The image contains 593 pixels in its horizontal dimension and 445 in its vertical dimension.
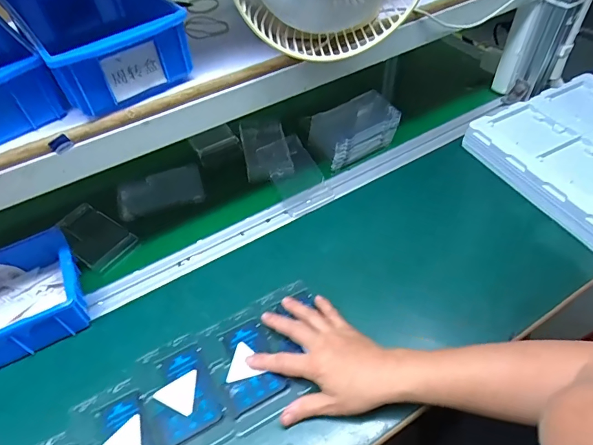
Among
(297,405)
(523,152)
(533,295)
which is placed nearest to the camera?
(297,405)

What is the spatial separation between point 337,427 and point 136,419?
0.211 m

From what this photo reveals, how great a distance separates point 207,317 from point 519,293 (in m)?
0.401

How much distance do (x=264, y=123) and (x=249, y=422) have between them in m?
0.475

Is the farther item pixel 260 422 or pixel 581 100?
pixel 581 100

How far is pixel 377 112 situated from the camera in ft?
2.150

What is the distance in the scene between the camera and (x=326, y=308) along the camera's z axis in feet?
1.607

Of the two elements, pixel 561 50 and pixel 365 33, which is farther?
pixel 561 50

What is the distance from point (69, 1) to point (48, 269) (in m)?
0.330

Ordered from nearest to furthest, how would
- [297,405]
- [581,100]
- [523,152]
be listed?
[297,405] → [523,152] → [581,100]

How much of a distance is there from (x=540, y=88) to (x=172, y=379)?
758 mm

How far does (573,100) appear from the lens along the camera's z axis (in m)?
0.662

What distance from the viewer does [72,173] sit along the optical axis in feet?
1.377

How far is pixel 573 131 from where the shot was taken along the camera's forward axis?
2.016ft

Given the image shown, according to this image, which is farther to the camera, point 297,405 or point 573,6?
point 573,6

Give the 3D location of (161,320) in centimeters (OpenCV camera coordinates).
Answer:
(-16.4, 11.9, 49.7)

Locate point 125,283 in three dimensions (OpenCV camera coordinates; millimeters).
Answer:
(-230, 82, 550)

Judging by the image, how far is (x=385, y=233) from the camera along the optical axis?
58.3 cm

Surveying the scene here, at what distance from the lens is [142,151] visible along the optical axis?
1.491ft

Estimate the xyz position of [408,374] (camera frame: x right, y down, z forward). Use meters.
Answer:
(0.111, 0.150, 0.403)

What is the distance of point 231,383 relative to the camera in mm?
447

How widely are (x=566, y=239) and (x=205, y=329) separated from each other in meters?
0.483

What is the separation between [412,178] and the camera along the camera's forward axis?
2.164 feet
